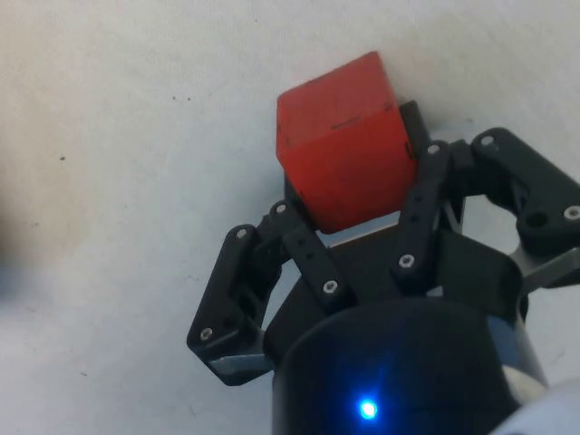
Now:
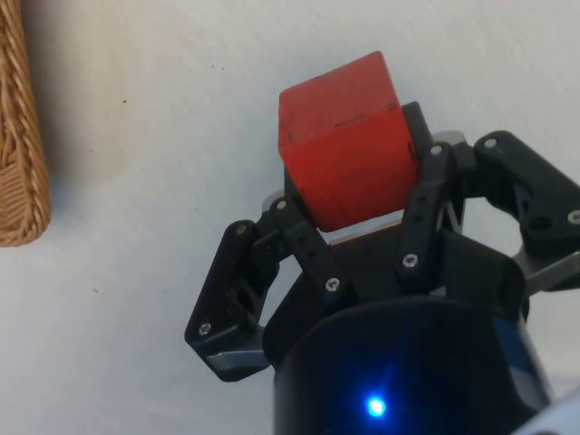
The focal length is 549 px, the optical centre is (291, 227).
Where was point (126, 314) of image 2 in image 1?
[124, 393]
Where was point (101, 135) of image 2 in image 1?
[41, 203]
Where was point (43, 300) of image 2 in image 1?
[22, 388]
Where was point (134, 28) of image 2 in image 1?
[51, 60]
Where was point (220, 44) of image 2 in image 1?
[179, 66]
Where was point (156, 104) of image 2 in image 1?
[105, 156]
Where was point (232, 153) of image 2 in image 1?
[221, 205]
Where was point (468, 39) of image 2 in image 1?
[550, 11]
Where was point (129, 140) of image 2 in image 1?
[80, 205]
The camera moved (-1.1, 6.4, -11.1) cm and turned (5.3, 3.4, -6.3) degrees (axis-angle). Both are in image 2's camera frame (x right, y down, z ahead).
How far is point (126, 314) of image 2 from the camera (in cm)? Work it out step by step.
Same point in image 1: (124, 393)
Lens distortion: small
Without the rotation = (124, 393) rotated by (-5.3, -3.4, 6.3) degrees = (61, 432)
Shift in y = 432 - 314 = 118 px
Pixels from centre = 432 - 227 = 205 px
Depth = (focal length * move down - pixels from centre * move ahead) / shift = (549 * 6.4 - 205 * (-11.1)) / 118 = (3513.6 - (-2275.5)) / 118 = 5789.1 / 118 = 49.1 cm
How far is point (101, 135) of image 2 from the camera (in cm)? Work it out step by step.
Same point in image 1: (41, 203)
Lens distortion: small
Without the rotation = (41, 203) rotated by (-5.3, -3.4, 6.3) degrees = (3, 224)
Shift in x = 3 - 101 = -98 px
Pixels from centre = 3 - 291 = -288 px
Depth = (focal length * move right - pixels from centre * move ahead) / shift = (549 * (-1.1) - (-288) * (-11.1)) / (-98) = (-603.9 - 3196.8) / (-98) = -3800.7 / (-98) = 38.8 cm
